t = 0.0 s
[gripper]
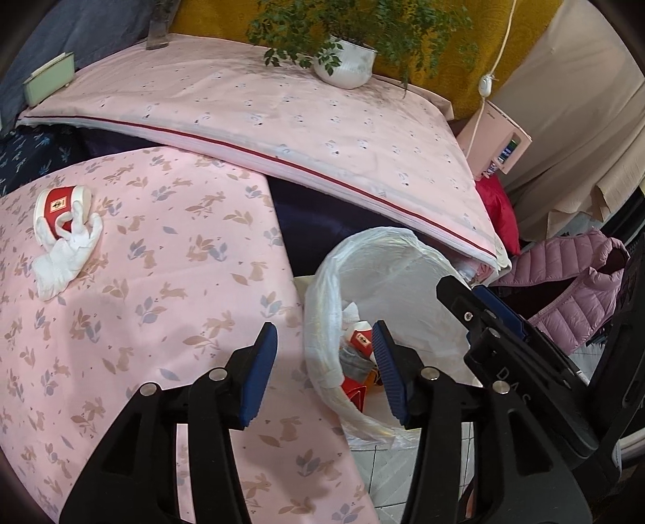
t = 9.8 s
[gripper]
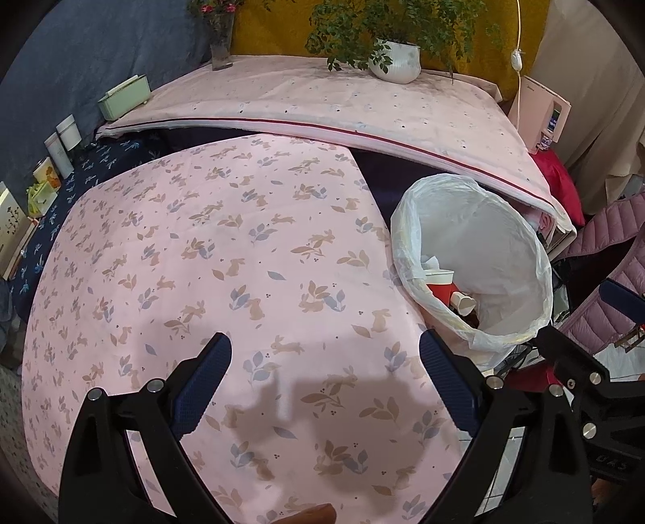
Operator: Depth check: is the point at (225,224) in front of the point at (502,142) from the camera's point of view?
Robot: Yes
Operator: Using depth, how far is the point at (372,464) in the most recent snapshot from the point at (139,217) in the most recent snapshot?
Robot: roughly 17.4 inches
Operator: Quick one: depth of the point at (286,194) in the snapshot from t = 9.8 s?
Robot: The point at (286,194) in the snapshot from t = 9.8 s sits about 13.0 inches away.
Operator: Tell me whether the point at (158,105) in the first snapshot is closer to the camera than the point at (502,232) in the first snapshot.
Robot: Yes
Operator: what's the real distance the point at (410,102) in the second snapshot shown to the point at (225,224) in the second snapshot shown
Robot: My estimate is 20.0 inches.
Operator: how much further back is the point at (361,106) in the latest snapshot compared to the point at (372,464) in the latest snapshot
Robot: 11.2 inches farther.
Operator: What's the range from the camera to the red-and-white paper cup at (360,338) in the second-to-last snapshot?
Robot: Roughly 14.9 inches from the viewpoint.
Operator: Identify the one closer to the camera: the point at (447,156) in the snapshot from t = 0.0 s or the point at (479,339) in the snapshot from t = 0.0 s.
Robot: The point at (479,339) in the snapshot from t = 0.0 s, it seems.
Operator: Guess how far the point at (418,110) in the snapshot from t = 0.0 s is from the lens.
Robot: It's 25.4 inches away.
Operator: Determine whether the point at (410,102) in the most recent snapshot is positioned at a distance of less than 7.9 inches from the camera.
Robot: No
